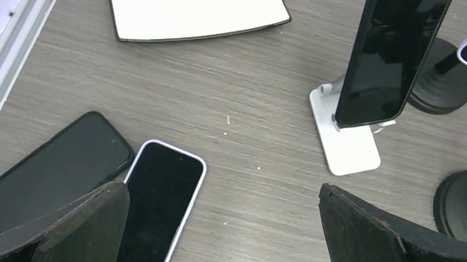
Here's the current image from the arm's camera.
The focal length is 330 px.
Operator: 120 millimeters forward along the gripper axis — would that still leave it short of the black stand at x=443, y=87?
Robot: yes
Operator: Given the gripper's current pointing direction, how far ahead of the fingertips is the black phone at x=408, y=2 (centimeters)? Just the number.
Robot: 17.6
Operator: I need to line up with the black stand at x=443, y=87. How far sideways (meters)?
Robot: right 0.280
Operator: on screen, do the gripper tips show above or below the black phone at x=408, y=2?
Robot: below
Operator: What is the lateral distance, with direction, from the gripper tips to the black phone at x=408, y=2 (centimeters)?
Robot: right 14.6
